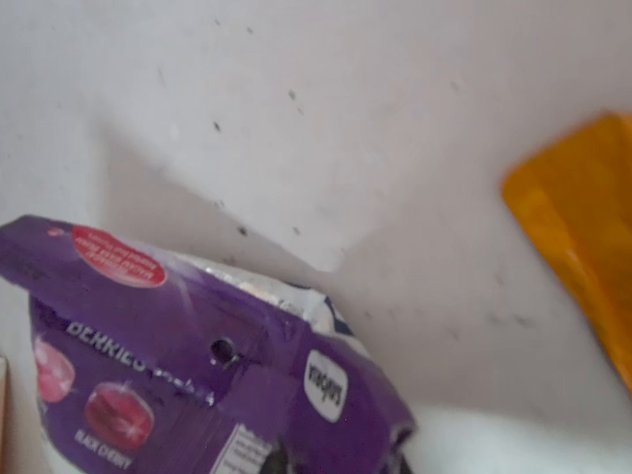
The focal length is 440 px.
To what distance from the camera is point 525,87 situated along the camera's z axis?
89 mm

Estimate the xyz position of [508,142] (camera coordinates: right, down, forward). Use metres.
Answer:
(0.041, -0.019, 0.092)

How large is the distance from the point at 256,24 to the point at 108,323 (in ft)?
0.258

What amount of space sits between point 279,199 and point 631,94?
0.271ft

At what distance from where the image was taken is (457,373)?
10.7 centimetres

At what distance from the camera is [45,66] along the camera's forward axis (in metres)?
0.159

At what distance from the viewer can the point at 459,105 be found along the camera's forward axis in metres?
0.096

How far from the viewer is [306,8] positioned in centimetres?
10.9

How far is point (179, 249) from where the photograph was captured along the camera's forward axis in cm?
14.4

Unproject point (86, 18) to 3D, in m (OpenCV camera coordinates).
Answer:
(-0.075, -0.067, 0.146)

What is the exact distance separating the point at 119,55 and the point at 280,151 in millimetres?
66

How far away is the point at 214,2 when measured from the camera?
0.398 ft

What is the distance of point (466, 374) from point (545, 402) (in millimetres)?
17

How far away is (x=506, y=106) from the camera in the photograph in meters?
0.091

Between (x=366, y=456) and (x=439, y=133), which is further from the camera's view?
(x=439, y=133)

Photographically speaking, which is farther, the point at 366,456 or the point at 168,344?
the point at 168,344

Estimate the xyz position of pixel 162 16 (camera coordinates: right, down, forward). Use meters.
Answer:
(-0.045, -0.061, 0.131)

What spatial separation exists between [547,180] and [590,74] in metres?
0.020

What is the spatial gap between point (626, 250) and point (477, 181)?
0.031 meters

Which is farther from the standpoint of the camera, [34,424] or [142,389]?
[34,424]

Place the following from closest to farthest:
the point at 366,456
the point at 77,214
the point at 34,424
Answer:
1. the point at 366,456
2. the point at 77,214
3. the point at 34,424

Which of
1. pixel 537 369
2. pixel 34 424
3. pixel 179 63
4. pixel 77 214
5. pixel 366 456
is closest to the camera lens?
pixel 366 456

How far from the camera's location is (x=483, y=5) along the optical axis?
0.295 feet
